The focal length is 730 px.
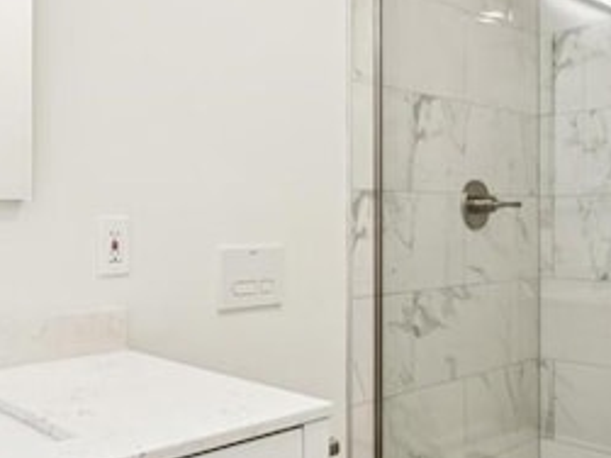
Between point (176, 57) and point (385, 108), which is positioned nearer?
point (176, 57)

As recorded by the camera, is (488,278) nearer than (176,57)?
No

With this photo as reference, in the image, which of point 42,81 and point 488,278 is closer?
point 42,81

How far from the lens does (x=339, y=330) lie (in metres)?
1.97

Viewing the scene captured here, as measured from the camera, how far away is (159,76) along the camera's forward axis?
4.93 ft

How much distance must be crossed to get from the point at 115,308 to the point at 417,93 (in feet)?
3.69

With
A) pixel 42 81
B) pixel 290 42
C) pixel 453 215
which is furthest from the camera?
pixel 453 215

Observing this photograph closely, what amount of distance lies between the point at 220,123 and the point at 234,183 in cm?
14

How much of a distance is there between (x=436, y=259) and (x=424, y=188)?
0.66 ft

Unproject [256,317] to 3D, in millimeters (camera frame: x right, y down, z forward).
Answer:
(-123, 211, 1739)

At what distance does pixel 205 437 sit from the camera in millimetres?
882

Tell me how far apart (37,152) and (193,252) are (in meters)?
0.43

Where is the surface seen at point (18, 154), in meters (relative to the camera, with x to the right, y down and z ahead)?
(-0.52, -0.13, 1.23)

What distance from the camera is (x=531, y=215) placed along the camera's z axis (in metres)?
2.31

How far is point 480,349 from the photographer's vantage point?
2289mm

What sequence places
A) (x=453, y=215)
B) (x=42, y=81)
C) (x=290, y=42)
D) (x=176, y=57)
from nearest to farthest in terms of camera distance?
(x=42, y=81)
(x=176, y=57)
(x=290, y=42)
(x=453, y=215)

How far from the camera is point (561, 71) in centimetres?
234

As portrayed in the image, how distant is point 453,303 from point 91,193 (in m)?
1.20

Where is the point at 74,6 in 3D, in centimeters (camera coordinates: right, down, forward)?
(-45, -43, 134)

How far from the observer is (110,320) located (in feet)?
4.55

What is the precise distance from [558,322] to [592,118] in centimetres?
60

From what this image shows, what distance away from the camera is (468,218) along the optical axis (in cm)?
223

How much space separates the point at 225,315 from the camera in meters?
1.66
